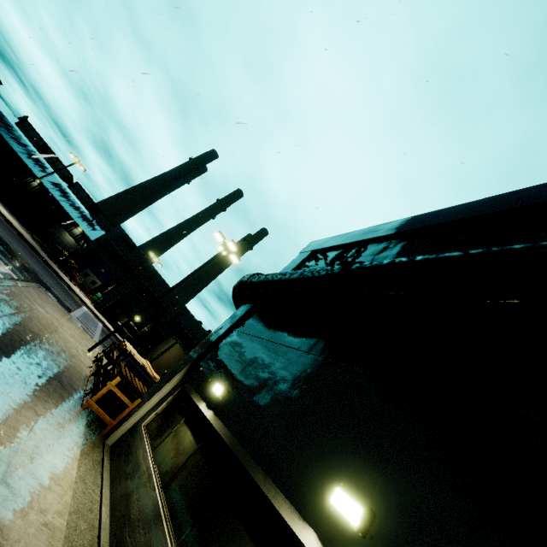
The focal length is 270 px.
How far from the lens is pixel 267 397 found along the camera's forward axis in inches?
232

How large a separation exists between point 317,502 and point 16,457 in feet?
16.0

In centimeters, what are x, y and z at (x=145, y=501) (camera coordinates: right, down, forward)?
(-250, 445, 534)

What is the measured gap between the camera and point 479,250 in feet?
12.8

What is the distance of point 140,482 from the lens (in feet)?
19.4

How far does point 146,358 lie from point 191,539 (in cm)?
1920

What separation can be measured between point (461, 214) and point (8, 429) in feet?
35.9

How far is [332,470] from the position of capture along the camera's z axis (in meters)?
3.80

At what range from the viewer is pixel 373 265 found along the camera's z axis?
17.6 ft

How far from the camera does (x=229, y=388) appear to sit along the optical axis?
23.2ft

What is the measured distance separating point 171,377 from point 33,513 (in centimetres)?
534

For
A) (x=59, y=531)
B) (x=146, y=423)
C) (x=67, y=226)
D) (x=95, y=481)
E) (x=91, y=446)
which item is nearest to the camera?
(x=59, y=531)

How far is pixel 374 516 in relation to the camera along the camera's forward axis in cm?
308

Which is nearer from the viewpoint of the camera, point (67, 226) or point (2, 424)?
point (2, 424)

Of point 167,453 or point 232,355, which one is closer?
point 167,453

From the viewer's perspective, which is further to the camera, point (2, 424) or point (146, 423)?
point (146, 423)

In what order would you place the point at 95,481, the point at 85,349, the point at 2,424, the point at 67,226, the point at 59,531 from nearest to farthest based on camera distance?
the point at 59,531 → the point at 2,424 → the point at 95,481 → the point at 85,349 → the point at 67,226

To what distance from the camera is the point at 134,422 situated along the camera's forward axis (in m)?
8.45

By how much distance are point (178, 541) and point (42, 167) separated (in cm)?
5660

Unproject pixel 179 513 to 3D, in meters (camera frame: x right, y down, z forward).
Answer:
(-1.65, 4.22, 4.81)

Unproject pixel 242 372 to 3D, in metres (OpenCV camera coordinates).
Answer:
(-0.84, 2.66, 7.38)

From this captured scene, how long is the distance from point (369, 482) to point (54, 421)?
6.94m

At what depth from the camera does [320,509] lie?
3469 millimetres
